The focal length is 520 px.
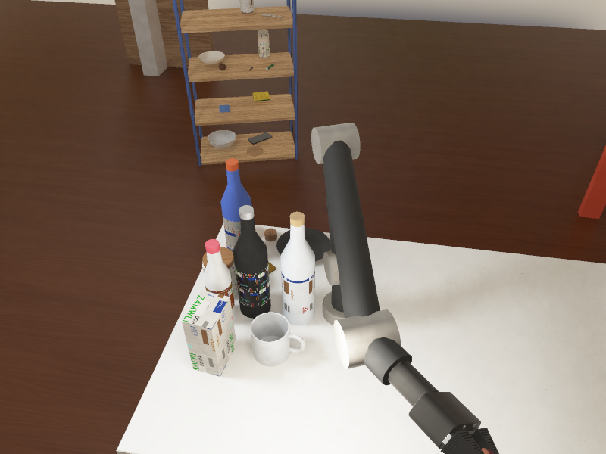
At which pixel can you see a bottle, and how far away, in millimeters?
(251, 268), 1140 millimeters

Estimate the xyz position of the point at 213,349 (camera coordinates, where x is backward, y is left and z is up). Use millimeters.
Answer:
(-1062, 182, -252)

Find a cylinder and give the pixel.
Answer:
(270, 234)

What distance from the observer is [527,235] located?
2622 millimetres

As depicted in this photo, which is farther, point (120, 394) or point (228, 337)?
point (120, 394)

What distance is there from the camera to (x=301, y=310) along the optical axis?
3.921 ft

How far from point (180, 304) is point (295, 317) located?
3.926 feet

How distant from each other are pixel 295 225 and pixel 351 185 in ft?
0.533

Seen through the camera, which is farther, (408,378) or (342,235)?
(342,235)

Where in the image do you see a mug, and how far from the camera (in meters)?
(270,332), 1.194 meters

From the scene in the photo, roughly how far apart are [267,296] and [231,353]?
0.156 m

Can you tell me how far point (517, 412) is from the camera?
1.053m

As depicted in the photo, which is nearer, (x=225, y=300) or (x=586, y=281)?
(x=225, y=300)

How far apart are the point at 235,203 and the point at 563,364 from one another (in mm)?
829

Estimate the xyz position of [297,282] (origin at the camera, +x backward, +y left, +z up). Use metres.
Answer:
(-1.135, 0.012, -0.122)

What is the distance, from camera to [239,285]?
119.2 cm

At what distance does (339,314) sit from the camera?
1209 mm

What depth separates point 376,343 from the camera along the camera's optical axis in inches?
29.91

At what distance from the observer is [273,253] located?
1422 millimetres

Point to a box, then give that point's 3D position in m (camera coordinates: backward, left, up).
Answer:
(210, 332), at (-1.027, 0.183, -0.209)

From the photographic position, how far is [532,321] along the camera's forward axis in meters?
1.233
